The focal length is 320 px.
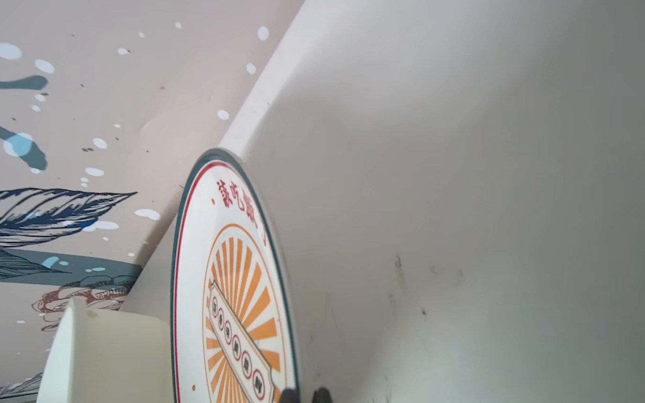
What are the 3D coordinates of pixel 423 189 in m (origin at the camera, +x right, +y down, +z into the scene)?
(0.043, -0.004, 0.140)

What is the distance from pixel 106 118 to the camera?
0.897 ft

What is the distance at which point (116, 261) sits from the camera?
0.426m

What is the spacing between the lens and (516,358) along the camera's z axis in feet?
0.344

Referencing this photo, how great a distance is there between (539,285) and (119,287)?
545 millimetres

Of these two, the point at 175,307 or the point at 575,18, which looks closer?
the point at 575,18

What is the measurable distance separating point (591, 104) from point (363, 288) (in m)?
0.103

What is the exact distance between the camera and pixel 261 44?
264mm

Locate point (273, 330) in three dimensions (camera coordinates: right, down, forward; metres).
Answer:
(-0.021, 0.050, 0.127)

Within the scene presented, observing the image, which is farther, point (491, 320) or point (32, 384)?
point (32, 384)

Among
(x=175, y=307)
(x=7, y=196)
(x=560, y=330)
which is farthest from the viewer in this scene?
(x=7, y=196)

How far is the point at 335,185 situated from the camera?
179mm

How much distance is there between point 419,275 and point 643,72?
8.8 cm

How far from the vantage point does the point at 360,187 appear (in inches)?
6.53

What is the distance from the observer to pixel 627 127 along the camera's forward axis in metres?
0.098

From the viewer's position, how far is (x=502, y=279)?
11.2 centimetres

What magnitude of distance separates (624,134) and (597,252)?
3.2cm

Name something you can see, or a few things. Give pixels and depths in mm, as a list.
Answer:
- sunburst plate (236, 317): 156 mm
